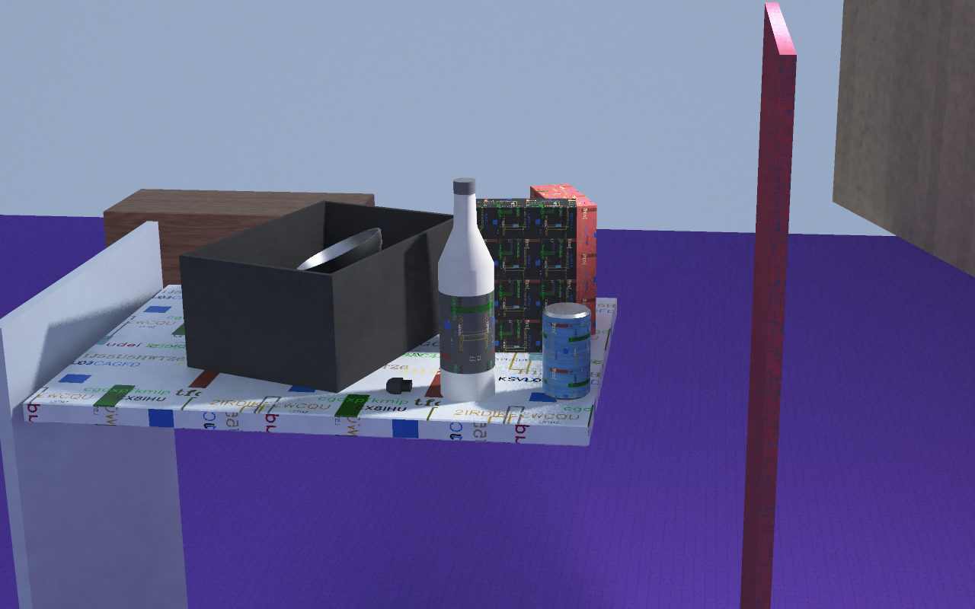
1. Camera distance of the plug @ (398,385) in m?
2.09 meters
2. The can @ (566,350) is how far from the camera in m?
2.05 meters
3. Of the surface at (826,260) and the surface at (30,372), which sits deeper in the scene?
The surface at (826,260)
